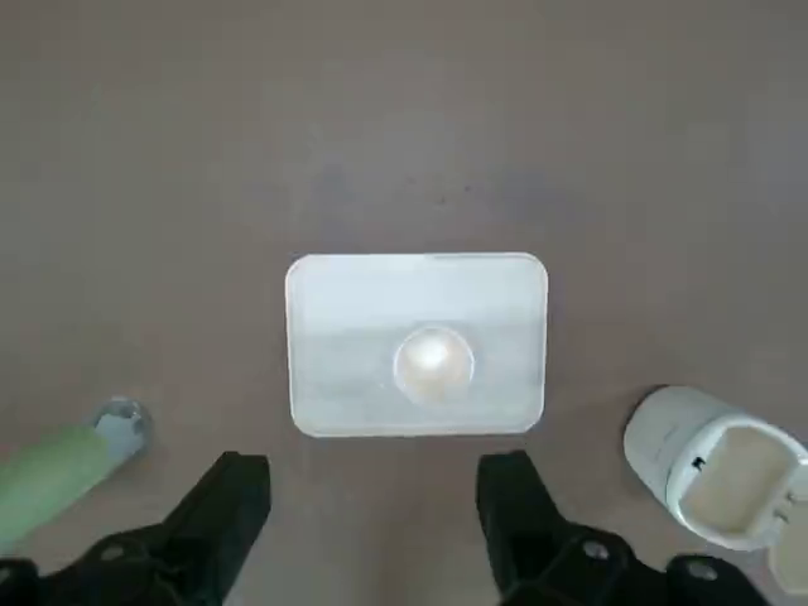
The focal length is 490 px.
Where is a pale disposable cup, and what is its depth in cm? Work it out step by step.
Location: (433, 359)
Endpoints: (394, 370), (472, 359)
Size in the image = √((472 - 394)² + (370 - 359)²) = 79 px
Physical size ≈ 9.4 cm
Depth = focal length × physical size / size in the image = 490 × 9.4 / 79 = 58.3 cm
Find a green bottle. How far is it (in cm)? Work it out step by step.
Location: (62, 461)
Endpoints: (42, 439), (82, 495)
Size in the image = √((82 - 42)² + (495 - 439)²) = 69 px
Physical size ≈ 6.8 cm
Depth = focal length × physical size / size in the image = 490 × 6.8 / 69 = 48.3 cm
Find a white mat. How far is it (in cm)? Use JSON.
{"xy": [354, 316], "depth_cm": 57.8}
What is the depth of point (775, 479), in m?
0.51
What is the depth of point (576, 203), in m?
0.57
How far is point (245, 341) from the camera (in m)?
0.58
